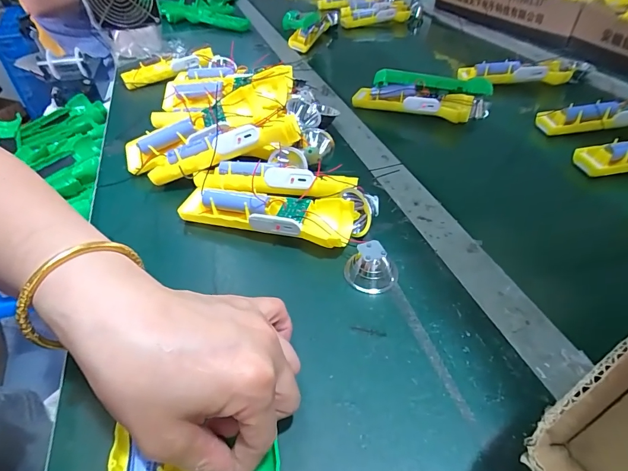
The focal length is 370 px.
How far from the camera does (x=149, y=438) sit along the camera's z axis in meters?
0.160

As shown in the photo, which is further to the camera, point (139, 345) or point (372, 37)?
point (372, 37)

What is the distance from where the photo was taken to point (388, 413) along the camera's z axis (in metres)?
0.232

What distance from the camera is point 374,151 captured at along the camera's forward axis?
0.461 meters

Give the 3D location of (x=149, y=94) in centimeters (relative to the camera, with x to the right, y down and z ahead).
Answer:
(-26.7, -22.8, 60.2)

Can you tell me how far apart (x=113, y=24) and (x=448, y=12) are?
794mm

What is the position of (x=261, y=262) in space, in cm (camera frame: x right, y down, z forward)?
(-4.8, 2.4, 33.7)

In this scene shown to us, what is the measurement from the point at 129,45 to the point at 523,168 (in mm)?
720

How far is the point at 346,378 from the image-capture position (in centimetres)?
24.9

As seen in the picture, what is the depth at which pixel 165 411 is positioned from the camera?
0.157 metres

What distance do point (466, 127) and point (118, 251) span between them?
1.633ft

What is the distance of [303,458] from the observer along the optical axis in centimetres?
21.4

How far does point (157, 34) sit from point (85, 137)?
244 mm

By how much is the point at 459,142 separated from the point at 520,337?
1.138ft

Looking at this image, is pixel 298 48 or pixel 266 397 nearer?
pixel 266 397

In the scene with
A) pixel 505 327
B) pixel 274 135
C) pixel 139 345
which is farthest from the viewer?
pixel 274 135

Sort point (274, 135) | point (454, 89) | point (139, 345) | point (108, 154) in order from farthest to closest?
point (454, 89)
point (108, 154)
point (274, 135)
point (139, 345)

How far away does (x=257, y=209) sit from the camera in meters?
0.337

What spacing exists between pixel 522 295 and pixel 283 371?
206mm

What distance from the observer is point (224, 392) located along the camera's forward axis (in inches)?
6.39

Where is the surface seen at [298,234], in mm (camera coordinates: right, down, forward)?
(-13, -1, 327)

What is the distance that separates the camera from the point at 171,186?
16.29 inches

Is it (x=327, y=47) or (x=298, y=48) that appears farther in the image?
(x=327, y=47)
